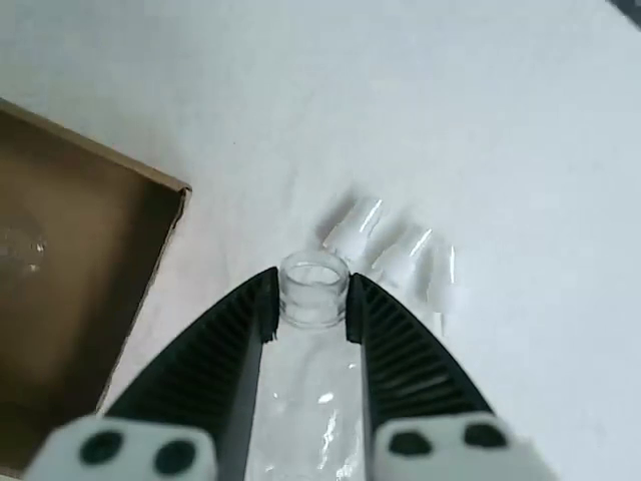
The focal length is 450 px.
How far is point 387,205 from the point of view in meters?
0.28

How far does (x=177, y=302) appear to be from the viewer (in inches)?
10.34

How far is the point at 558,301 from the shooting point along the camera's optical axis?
316mm

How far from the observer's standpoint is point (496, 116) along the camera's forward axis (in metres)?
0.30

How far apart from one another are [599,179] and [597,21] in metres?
0.11

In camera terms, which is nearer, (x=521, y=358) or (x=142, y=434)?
(x=142, y=434)

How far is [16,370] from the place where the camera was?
0.24 meters

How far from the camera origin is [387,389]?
9.4cm

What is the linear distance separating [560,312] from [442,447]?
11.04 inches

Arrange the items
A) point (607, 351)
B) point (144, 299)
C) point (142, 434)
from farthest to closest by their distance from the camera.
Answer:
1. point (607, 351)
2. point (144, 299)
3. point (142, 434)

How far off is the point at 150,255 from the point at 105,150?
61mm

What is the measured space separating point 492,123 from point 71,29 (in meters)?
0.25

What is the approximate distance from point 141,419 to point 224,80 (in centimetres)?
21.7

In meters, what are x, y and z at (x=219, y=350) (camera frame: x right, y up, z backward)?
(-0.025, -0.025, -0.103)

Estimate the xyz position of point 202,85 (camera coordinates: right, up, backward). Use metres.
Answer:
(-0.071, 0.088, -0.256)

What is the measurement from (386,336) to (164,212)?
18.3 cm

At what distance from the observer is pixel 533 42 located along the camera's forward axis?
0.979ft

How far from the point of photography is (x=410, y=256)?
28.7cm

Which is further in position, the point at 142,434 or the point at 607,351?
the point at 607,351

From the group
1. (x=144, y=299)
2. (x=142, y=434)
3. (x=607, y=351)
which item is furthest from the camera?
(x=607, y=351)

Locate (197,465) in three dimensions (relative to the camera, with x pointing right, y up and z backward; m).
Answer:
(-0.021, -0.036, -0.072)

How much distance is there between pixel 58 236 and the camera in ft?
0.80
